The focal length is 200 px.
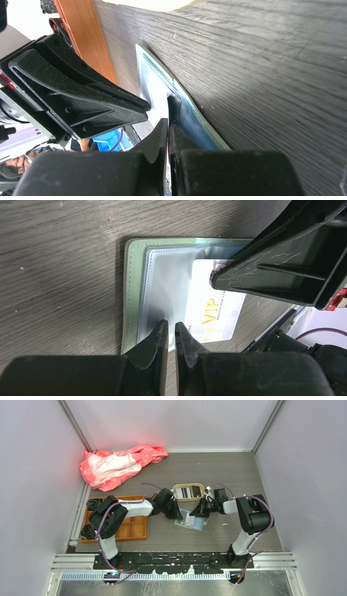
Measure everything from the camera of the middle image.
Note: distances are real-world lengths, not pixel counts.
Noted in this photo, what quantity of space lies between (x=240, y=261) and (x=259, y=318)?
0.691 feet

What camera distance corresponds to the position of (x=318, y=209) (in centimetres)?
12.8

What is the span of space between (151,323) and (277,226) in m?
0.120

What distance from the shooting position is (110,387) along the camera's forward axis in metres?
0.031

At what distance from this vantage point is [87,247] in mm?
99

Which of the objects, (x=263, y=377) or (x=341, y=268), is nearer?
(x=263, y=377)

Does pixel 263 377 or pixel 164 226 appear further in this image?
pixel 164 226

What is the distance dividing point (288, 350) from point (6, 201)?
427mm

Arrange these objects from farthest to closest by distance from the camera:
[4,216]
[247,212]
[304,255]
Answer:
[247,212], [304,255], [4,216]

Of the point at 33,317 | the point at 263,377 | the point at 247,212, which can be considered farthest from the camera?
the point at 247,212

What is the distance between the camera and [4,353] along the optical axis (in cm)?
9.5

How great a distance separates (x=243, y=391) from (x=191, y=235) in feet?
0.416

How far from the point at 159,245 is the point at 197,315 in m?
0.078

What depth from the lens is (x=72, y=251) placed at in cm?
9.5

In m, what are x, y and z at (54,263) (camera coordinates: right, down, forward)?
(-0.057, -0.017, 0.092)

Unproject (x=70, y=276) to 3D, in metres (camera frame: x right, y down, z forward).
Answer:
(-0.053, -0.011, 0.100)

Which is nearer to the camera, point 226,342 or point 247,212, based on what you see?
point 247,212

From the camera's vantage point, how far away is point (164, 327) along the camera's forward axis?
0.125 metres

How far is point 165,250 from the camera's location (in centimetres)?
12.6

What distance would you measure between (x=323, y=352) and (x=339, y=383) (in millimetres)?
55

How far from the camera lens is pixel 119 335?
0.456ft

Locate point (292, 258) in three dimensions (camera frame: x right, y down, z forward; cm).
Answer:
(8.9, -2.9, 14.5)

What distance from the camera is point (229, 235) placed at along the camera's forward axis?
6.71 inches
